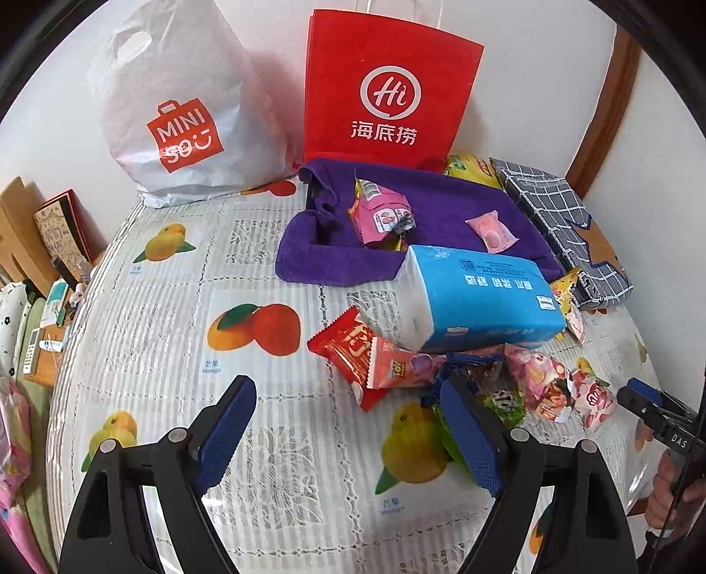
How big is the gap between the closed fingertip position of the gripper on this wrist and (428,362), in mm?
82

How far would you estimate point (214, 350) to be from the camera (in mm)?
206

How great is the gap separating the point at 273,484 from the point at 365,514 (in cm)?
6.6

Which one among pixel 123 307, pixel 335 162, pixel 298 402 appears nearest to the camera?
pixel 298 402

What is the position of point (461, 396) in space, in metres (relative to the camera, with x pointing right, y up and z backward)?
(0.042, -0.034, -0.091)

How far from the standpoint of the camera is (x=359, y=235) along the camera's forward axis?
0.792 ft

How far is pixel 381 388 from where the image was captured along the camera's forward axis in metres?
0.186

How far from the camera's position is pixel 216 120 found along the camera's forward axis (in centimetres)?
23.9

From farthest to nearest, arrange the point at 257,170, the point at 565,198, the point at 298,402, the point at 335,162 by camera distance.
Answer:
1. the point at 565,198
2. the point at 335,162
3. the point at 257,170
4. the point at 298,402

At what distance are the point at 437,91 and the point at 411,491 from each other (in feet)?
1.463

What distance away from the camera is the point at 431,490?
0.156 m

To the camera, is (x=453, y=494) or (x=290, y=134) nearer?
(x=453, y=494)

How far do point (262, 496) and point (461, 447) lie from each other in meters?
0.139

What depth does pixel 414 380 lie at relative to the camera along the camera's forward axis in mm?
189

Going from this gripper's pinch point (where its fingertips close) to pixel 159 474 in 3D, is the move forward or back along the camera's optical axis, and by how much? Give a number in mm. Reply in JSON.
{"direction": "back", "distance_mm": 82}

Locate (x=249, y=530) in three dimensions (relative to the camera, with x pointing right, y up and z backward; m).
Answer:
(-0.066, -0.149, -0.127)

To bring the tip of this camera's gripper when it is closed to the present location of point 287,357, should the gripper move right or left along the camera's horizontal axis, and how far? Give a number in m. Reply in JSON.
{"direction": "left", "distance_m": 0.048}

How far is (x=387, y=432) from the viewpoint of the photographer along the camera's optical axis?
7.26 inches

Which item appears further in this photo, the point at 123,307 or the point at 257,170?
the point at 257,170

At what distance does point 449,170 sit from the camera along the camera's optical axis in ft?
1.297

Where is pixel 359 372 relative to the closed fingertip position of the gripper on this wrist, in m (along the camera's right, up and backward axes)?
(0.008, -0.012, -0.060)

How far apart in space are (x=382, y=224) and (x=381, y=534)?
0.813ft

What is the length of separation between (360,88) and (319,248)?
0.787 ft

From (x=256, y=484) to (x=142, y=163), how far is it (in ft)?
1.294

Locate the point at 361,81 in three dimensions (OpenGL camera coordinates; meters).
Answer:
(0.017, 0.292, -0.263)

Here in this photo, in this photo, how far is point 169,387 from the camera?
179mm

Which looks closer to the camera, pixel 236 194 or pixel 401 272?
pixel 401 272
